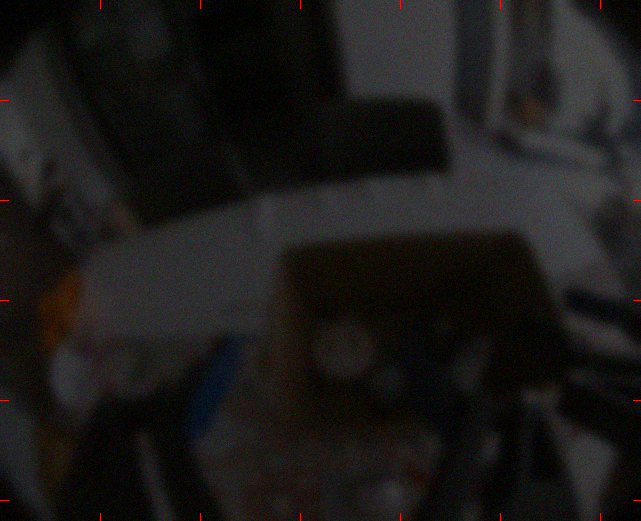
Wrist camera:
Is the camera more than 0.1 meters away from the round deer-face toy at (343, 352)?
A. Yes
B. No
A.
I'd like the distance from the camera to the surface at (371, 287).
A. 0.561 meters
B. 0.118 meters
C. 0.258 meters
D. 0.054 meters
C.
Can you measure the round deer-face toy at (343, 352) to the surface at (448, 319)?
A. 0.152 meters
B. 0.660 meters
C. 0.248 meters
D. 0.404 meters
A.
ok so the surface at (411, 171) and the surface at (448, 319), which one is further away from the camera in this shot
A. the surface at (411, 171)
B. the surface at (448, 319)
A.
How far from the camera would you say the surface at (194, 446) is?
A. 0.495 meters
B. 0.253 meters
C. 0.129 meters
B.
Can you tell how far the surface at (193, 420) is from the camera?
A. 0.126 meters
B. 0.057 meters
B.
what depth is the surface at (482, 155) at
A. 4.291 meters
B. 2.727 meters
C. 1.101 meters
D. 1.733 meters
D.
